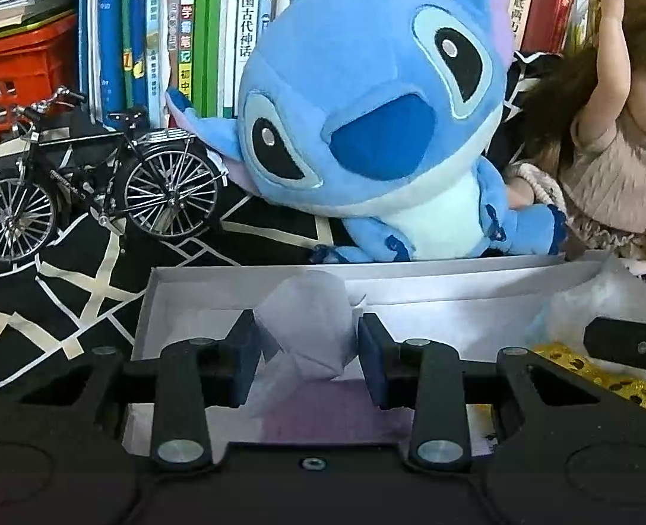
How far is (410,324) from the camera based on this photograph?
0.24 m

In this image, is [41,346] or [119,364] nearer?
[119,364]

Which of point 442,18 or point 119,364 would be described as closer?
point 119,364

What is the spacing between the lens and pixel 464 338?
0.23 meters

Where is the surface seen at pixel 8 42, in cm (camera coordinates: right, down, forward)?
(-18.5, -12.3, 18.7)

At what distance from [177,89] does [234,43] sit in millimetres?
50

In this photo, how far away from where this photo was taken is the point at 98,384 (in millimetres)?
77

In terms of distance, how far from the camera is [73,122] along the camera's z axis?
0.24 metres

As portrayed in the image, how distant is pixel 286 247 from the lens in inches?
11.45

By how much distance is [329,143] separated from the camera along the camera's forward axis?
185 mm

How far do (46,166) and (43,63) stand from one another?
6.4cm

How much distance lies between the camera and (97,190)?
0.841 ft

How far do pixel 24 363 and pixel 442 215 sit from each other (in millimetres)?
242

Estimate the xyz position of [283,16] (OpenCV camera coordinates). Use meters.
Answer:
(-0.019, -0.117, 0.188)

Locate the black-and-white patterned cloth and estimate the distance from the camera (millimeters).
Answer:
(19,311), 216 millimeters

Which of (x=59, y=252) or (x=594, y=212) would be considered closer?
(x=59, y=252)

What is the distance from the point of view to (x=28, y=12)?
17.7 centimetres

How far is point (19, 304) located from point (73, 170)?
0.09 metres

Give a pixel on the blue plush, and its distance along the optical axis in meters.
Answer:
(374, 126), 0.178 meters
